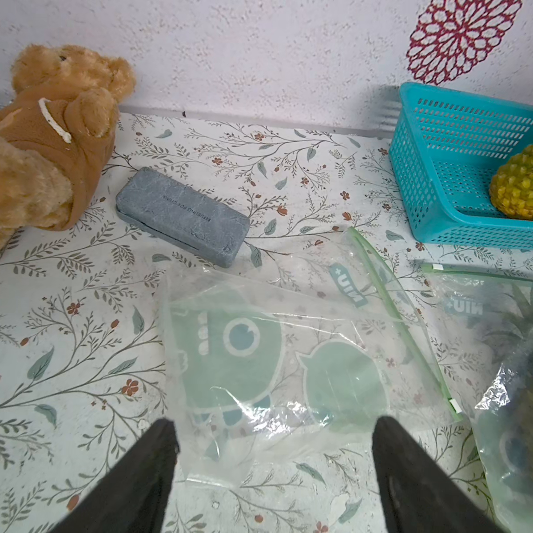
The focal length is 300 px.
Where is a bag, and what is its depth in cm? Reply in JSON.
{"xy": [289, 367], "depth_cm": 34.8}
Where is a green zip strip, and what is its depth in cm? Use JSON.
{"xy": [360, 239], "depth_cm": 45.2}
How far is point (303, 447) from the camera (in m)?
0.314
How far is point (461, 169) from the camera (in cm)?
59.0
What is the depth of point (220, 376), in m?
0.330
